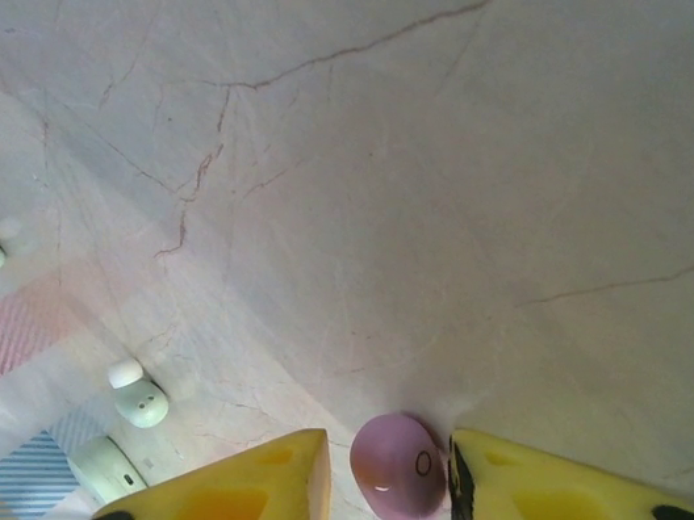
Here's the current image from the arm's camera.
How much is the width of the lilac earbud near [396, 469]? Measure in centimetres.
2.0 centimetres.

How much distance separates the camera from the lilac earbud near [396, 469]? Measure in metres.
0.089 metres.

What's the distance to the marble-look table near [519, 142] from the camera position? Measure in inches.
2.2 inches.

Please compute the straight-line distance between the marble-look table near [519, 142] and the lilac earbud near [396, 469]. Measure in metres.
0.060 metres.

